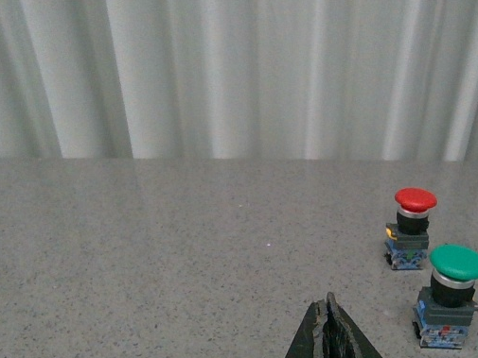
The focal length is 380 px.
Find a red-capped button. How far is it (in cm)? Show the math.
Location: (415, 200)
Edge pixels: (395, 196), (435, 204)
Apparent size = sqrt((435 - 395)^2 + (204 - 196)^2) = 41 px
Actual size: about 3.7 cm
Depth = focal length * actual size / apparent size = 380 * 3.7 / 41 = 34.3 cm
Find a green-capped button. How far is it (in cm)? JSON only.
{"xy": [455, 262], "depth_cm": 26.1}
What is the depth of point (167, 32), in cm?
58.5
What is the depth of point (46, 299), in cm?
32.9
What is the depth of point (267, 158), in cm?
67.7
